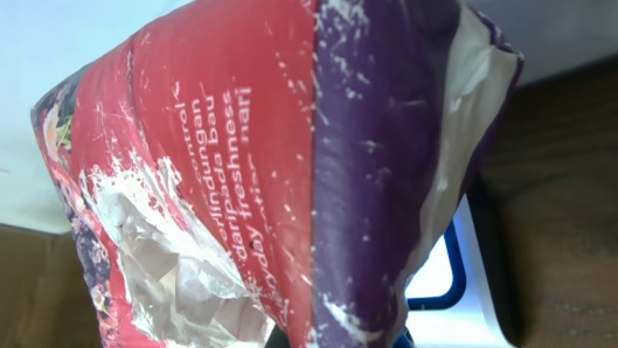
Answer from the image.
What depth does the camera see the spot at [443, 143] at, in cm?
6.7 cm
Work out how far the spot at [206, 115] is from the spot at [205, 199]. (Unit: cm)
1.9 cm
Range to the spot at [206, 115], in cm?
7.8 cm
